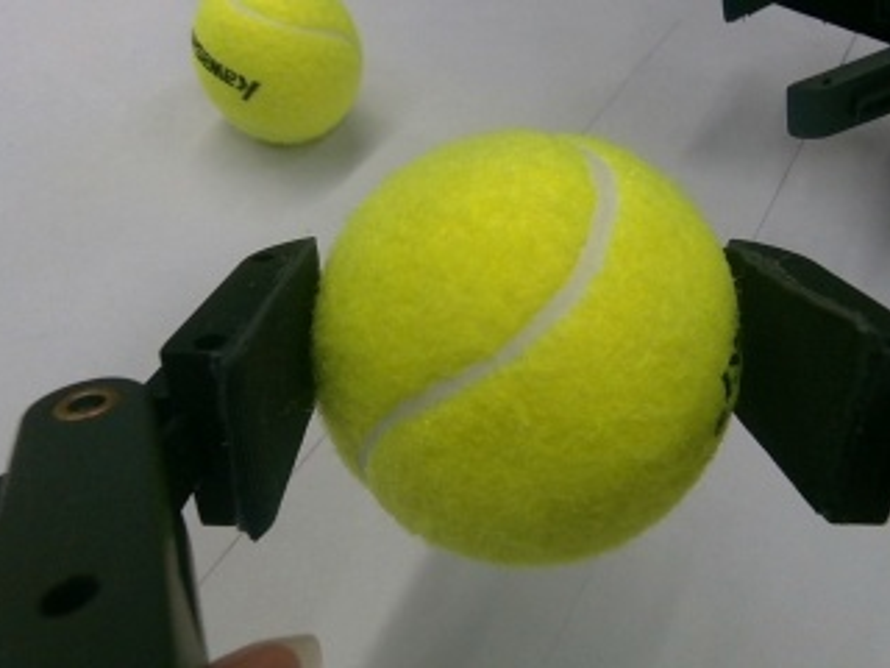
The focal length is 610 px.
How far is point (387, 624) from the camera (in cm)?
16.6
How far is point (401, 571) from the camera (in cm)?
17.4
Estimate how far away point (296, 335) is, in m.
0.095
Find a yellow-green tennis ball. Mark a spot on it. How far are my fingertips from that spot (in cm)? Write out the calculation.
Where the fingertips would meet: at (507, 307), depth ~ 10.8 cm
Yellow-green tennis ball: at (279, 48), depth ~ 21.9 cm
Ahead = object depth - fingertip depth = 21.9 - 10.8 = 11.1 cm
Right of the fingertips ~ -7.8 cm
Down from the fingertips ~ -10.0 cm
Distance = sqrt(ahead**2 + right**2 + down**2) = sqrt(11.1**2 + (-7.8)**2 + (-10.0)**2) = 16.9 cm
